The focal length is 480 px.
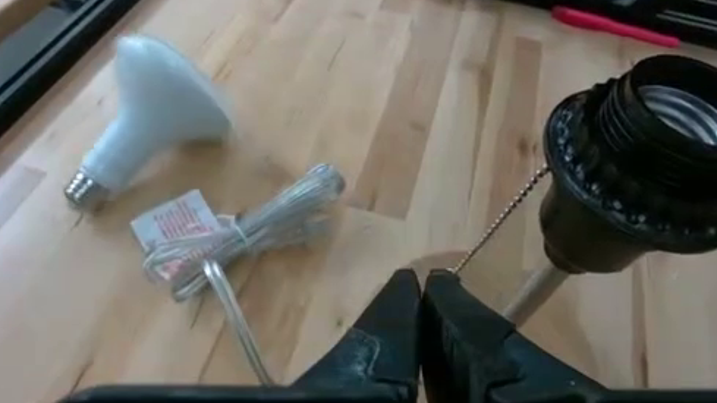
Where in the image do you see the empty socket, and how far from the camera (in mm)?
(654,141), 104 mm

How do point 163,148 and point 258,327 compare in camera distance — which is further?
point 163,148

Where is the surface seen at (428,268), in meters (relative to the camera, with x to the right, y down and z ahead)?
(0.049, 0.047, 0.330)

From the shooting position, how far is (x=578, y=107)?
0.12m

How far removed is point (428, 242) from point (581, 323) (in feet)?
0.38

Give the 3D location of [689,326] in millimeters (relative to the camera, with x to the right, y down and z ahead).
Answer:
(228, 86, 313)

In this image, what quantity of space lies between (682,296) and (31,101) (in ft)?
1.73

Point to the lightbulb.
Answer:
(148, 97)

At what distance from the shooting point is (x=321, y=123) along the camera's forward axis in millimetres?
406

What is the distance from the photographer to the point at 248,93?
0.42 metres

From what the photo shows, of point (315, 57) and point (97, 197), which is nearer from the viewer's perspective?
point (97, 197)

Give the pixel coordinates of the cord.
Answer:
(236, 236)

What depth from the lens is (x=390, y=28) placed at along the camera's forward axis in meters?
0.49

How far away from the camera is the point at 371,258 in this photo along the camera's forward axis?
1.088 ft

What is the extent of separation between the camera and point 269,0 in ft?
1.67

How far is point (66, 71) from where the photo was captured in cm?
42.8

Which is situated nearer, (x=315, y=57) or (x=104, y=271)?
(x=104, y=271)

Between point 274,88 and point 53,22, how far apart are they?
0.21 metres

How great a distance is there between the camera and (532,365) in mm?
61

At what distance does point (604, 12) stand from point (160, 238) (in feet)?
1.66
